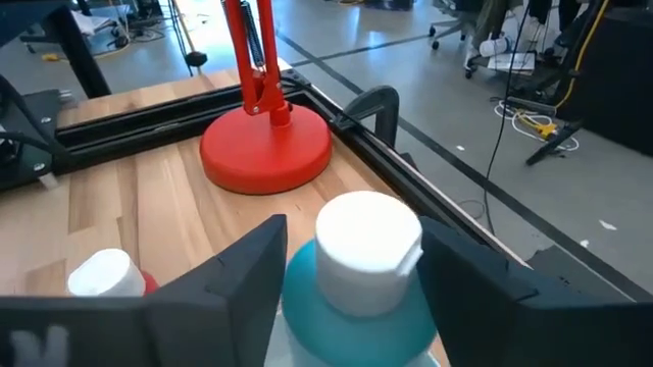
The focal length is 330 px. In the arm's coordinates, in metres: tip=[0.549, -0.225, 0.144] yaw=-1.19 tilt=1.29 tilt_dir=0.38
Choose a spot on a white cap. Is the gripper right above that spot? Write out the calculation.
White cap: pixel (367, 251)
Where the gripper would land: (355, 241)
Error right in the image: about 0.000 m
Error up in the image: about -0.022 m
Image right, in the arm's axes = (cos(yaw), sin(yaw)) = (cos(-1.19), sin(-1.19)) = (0.372, -0.928)
Image up, in the arm's axes = (-sin(yaw), cos(yaw)) = (0.928, 0.372)
Move = error right * image right + error up * image up = 0.000 * (0.372, -0.928) + (-0.022) * (0.928, 0.372) = (-0.020, -0.008) m
Target = tip + move = (0.549, -0.225) + (-0.020, -0.008) = (0.529, -0.233) m
Distance to move = sqrt((-0.020)^2 + (-0.008)^2) = 0.022 m
Lined up (within 0.02 m)? 0.022 >= 0.02, so no
